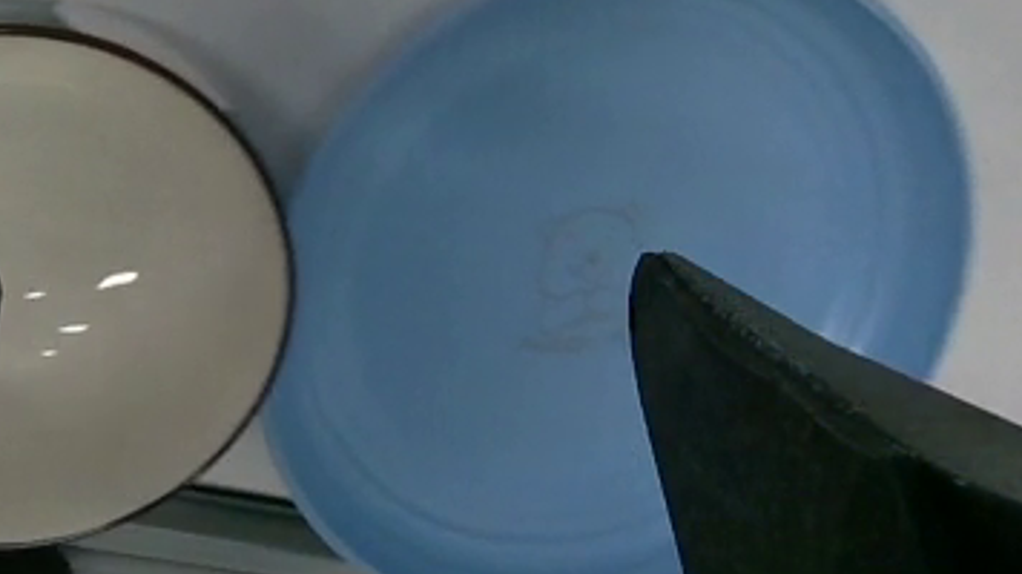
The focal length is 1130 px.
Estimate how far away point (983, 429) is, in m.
0.087
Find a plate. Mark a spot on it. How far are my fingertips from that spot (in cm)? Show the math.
Where the fingertips would meet: at (307, 270), depth ≈ 14.9 cm
Plate: at (704, 99), depth ≈ 30.0 cm
Forward = object depth - fingertip depth = 30.0 - 14.9 = 15.1 cm
Right of the fingertips ≈ 10.0 cm
Down from the fingertips ≈ -2.8 cm
Distance = √(forward² + right² + down²) = √(15.1² + 10.0² + (-2.8)²) = 18.3 cm
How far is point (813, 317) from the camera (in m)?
0.329
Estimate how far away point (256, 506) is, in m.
0.321
